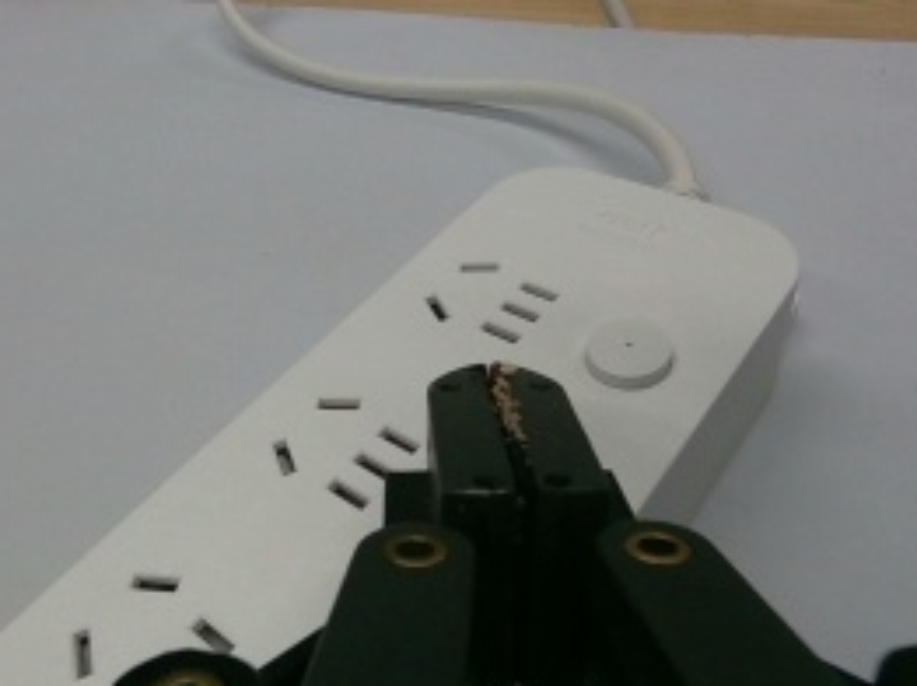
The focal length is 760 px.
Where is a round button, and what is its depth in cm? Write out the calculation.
Location: (628, 355)
Edge pixels: (586, 353), (673, 353)
Size in the image = 673 - 586 = 87 px
Actual size ≈ 1.4 cm
Depth = focal length · actual size / size in the image = 760 · 1.4 / 87 = 12.2 cm
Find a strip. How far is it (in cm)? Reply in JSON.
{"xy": [208, 509], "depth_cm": 12.1}
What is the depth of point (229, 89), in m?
0.300
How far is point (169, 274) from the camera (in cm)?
22.2
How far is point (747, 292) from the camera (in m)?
0.136
